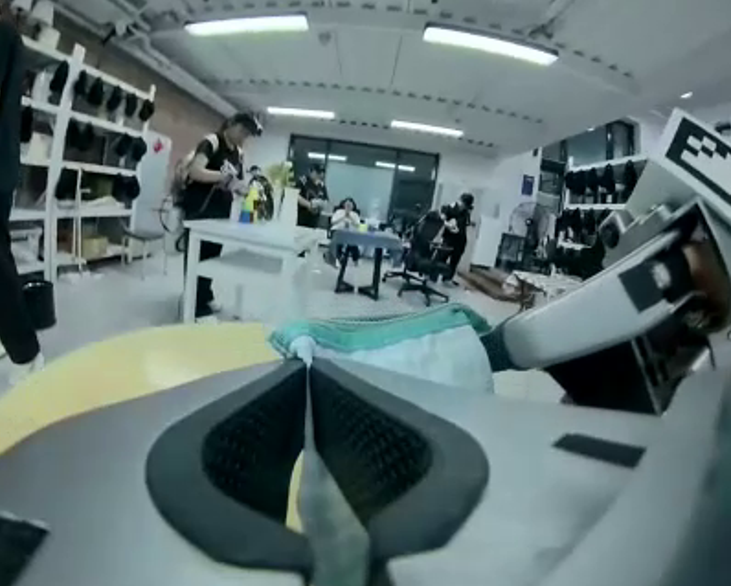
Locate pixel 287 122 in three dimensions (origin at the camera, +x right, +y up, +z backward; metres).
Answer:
(-1.353, 3.111, -4.297)

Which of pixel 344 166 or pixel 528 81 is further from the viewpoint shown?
pixel 344 166

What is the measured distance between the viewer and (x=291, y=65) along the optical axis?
2.891 meters

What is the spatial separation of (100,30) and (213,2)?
128.8 centimetres

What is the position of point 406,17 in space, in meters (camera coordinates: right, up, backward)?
(0.528, 2.451, -1.805)

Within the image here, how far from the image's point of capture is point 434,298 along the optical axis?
383.4cm

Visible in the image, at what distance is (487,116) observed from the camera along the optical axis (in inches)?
157.83

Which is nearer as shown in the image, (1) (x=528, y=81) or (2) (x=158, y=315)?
(2) (x=158, y=315)

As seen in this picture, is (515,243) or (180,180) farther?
(515,243)

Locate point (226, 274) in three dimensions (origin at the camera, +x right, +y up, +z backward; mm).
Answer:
(-661, 69, -1234)

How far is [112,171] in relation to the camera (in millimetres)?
1775

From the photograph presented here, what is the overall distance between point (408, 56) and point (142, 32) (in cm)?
309.8

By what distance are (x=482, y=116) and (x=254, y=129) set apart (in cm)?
409.1

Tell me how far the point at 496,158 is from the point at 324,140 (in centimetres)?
360.4

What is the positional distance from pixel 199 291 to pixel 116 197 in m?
1.574

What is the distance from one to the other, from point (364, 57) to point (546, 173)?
513.3 cm

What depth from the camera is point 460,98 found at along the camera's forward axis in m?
3.542

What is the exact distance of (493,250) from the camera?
5786 mm

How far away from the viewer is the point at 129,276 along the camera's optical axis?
2.044 m

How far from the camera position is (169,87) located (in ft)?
8.467

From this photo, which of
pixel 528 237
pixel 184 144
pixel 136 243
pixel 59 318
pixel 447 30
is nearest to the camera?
pixel 59 318

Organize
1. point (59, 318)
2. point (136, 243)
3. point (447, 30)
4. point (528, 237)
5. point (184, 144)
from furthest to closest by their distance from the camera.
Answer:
point (528, 237) → point (184, 144) → point (136, 243) → point (447, 30) → point (59, 318)

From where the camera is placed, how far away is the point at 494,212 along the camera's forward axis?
5580 mm
